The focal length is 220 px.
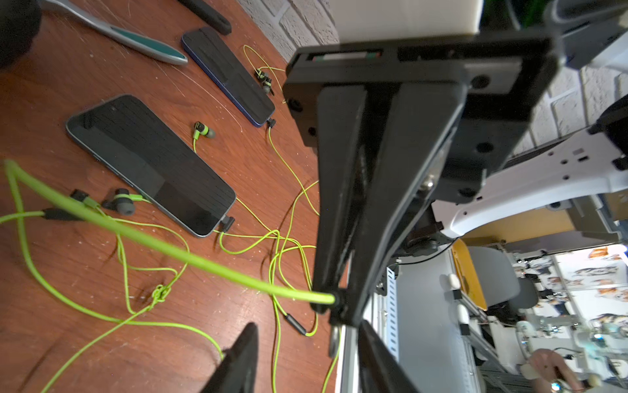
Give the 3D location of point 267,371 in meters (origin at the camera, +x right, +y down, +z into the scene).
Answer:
(-0.044, 0.169, 0.234)

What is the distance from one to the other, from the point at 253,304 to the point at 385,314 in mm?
270

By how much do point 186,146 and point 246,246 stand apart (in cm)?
12.7

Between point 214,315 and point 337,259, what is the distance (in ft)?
0.655

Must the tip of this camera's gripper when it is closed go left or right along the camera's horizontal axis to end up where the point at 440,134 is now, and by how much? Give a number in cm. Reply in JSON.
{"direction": "right", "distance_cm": 3.8}

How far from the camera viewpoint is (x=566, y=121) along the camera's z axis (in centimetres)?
51.2

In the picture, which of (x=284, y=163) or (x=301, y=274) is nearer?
(x=301, y=274)

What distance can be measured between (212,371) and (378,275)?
21.0 cm

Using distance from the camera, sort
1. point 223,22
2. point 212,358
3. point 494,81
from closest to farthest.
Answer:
point 494,81 < point 212,358 < point 223,22

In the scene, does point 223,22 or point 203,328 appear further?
point 223,22

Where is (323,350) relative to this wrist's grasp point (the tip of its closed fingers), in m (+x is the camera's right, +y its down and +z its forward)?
(0.019, 0.132, 0.195)

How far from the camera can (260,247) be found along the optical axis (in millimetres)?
278

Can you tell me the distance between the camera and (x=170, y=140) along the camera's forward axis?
241 millimetres

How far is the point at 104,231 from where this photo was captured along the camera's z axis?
18.5 centimetres

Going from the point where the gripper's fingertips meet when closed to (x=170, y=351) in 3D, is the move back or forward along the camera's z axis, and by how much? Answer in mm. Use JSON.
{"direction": "forward", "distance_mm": 91}

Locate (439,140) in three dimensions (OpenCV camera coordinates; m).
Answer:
(0.038, -0.017, 0.064)

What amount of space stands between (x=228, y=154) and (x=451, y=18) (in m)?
0.271

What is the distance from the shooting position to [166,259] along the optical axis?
0.208 metres

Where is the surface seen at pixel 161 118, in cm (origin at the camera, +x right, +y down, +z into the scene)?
(-16.8, -8.9, 25.0)

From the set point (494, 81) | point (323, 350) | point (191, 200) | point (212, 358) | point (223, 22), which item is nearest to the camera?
point (494, 81)

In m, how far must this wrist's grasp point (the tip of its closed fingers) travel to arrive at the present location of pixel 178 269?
0.172

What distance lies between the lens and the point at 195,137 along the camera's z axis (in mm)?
263

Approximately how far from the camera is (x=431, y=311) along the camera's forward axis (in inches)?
21.02

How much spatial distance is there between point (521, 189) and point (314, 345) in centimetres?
33.5

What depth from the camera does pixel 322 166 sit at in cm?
7.7

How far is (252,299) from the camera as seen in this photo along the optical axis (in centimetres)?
25.0
